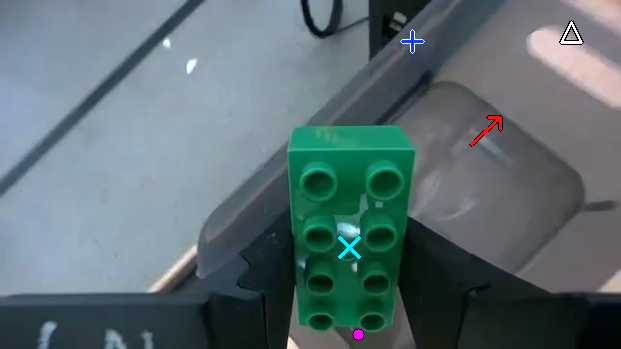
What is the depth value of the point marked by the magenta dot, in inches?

approximately 7.4 in

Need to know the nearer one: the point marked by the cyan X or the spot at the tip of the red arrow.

the point marked by the cyan X

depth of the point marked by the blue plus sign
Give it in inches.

approximately 6.3 in

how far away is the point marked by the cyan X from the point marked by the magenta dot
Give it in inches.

approximately 4.9 in

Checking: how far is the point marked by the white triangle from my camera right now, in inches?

approximately 7.9 in

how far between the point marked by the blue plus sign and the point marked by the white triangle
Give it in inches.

approximately 4.9 in

